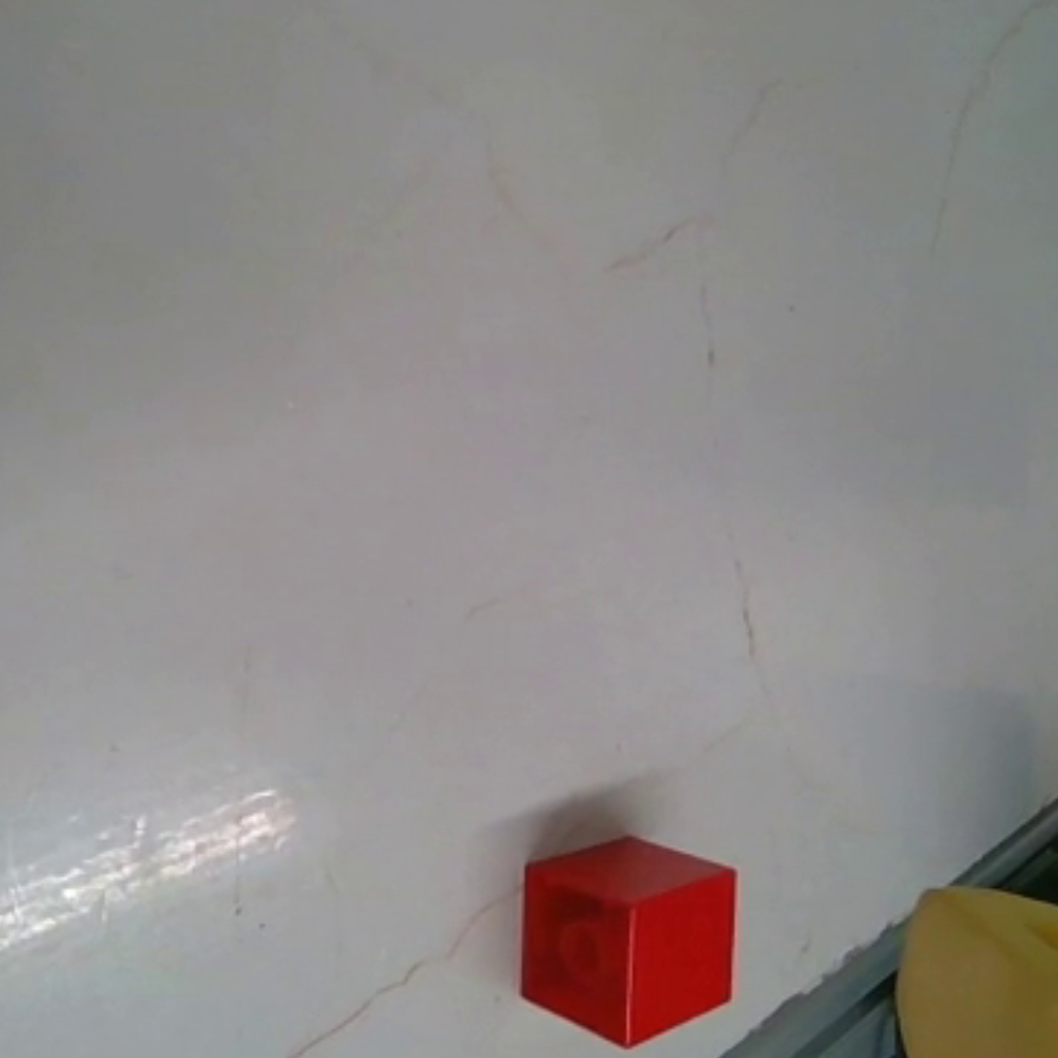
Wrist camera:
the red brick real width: 4.8 centimeters
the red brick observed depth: 24.2 centimeters
